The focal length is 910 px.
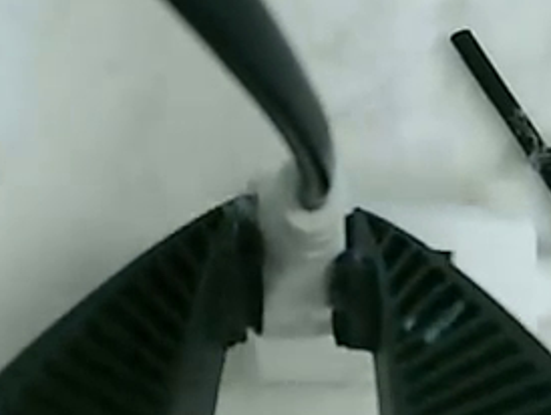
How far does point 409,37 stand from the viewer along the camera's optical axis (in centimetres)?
20.4

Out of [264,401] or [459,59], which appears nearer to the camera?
[264,401]

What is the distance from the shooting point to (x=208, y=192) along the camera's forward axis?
7.44 inches

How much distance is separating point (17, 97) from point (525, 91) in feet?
0.363

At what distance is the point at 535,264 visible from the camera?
17.4 cm

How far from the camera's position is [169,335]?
108 millimetres

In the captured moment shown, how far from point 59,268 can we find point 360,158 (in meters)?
0.065

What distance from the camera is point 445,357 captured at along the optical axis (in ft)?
0.338

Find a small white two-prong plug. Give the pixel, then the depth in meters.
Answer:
(294, 295), 0.131 meters

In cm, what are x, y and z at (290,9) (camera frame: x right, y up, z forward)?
(0.3, 4.6, 20.8)

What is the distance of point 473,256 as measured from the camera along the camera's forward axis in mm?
173

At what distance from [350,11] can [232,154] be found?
0.046 m

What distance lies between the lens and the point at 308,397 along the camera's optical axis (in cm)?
17.3

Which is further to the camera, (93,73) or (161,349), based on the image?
(93,73)

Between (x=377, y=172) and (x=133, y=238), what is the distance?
0.051 m

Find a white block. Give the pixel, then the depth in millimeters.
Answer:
(489, 242), 174 millimeters

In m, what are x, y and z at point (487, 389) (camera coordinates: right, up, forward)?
(0.022, -0.019, 0.097)

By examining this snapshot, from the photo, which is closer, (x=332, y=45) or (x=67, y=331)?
(x=67, y=331)

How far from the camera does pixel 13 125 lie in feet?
0.644
